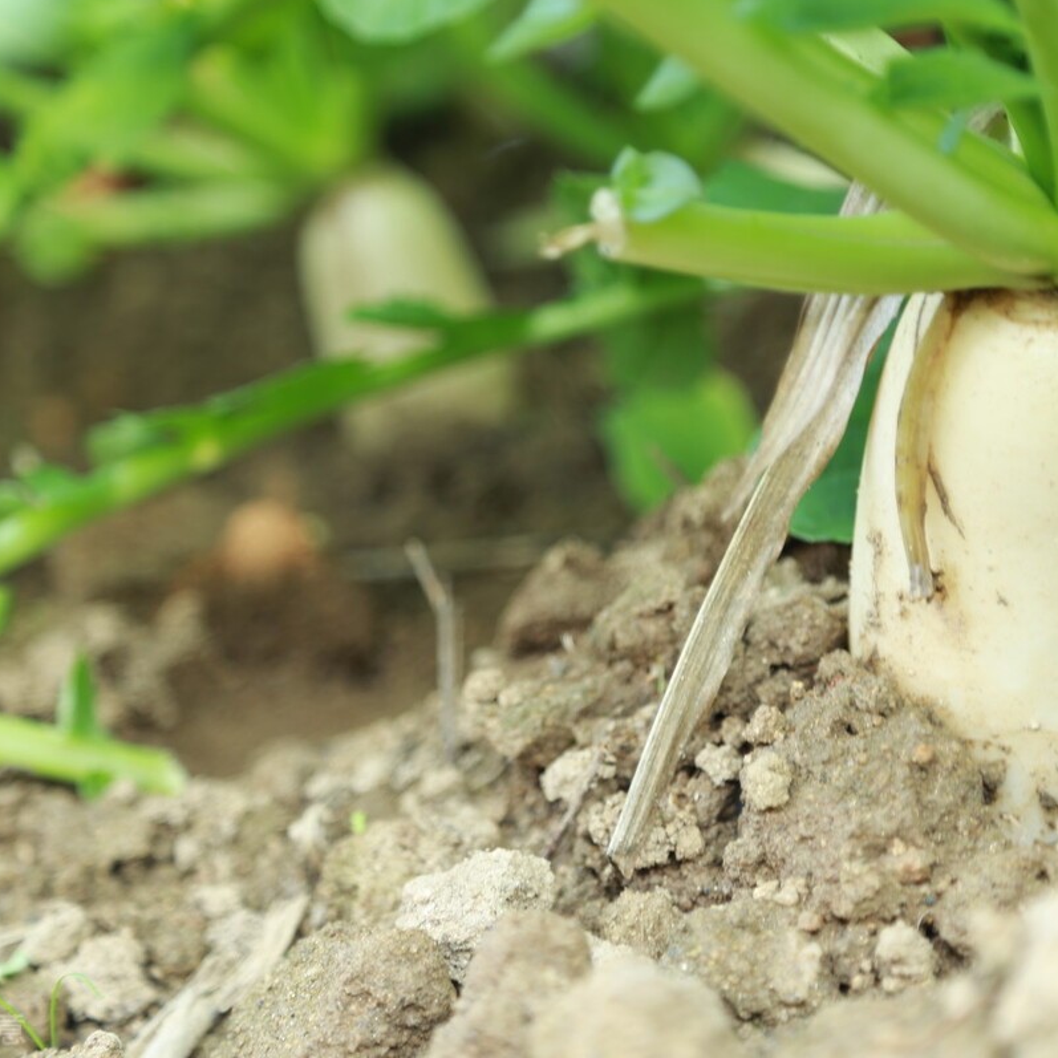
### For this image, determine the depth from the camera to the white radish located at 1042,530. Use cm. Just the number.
43.3

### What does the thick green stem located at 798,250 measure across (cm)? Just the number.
1.3

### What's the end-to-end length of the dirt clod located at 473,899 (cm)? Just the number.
3.0

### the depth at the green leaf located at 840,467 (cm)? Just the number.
50.3

